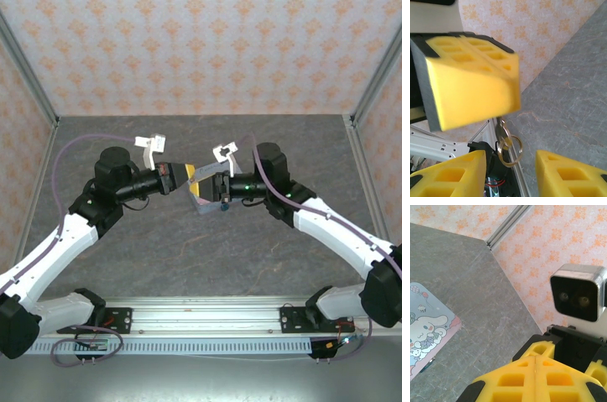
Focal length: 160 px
> The distance from the gripper fingertips to the cartoon tin located at (x=424, y=324) is what?
roughly 28.3 cm
